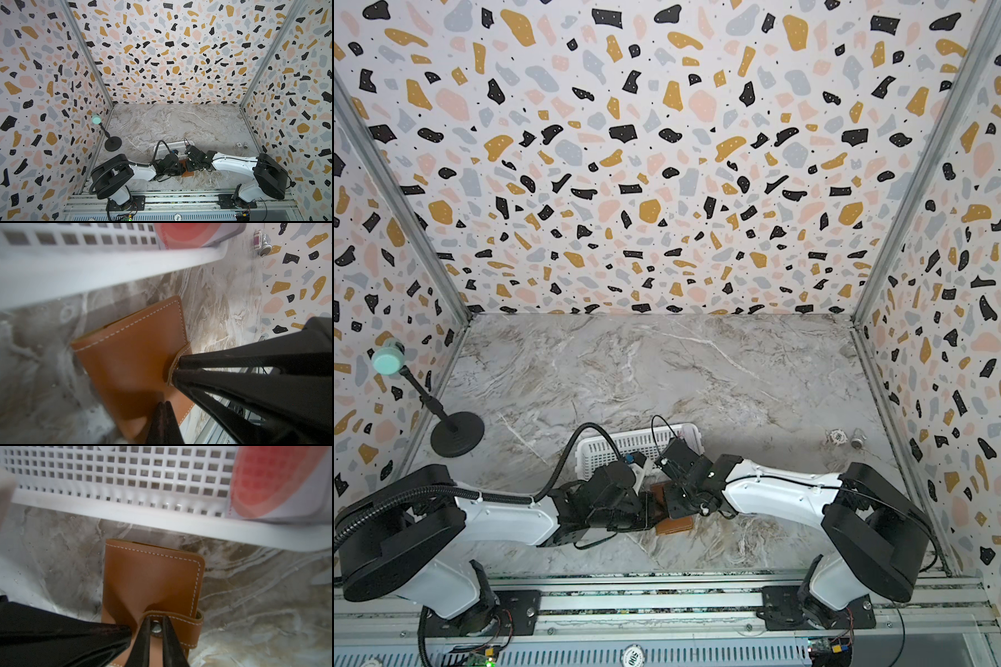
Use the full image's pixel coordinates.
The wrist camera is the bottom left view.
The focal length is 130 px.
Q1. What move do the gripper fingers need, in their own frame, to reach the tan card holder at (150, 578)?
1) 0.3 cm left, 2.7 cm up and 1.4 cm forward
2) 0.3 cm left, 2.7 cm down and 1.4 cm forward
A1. 1) 0.3 cm left, 2.7 cm up and 1.4 cm forward

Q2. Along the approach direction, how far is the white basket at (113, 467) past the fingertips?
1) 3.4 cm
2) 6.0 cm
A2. 2) 6.0 cm

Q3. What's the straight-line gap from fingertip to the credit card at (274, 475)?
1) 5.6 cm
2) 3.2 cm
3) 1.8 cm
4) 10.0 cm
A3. 4) 10.0 cm

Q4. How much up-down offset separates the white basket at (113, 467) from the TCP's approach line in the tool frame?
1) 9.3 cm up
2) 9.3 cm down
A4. 1) 9.3 cm up

